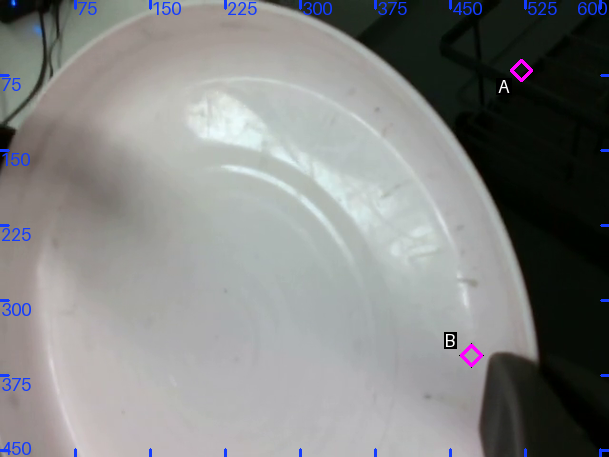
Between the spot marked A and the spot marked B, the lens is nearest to the spot marked B.
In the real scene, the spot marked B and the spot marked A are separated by 44.6 centimetres, point to point.
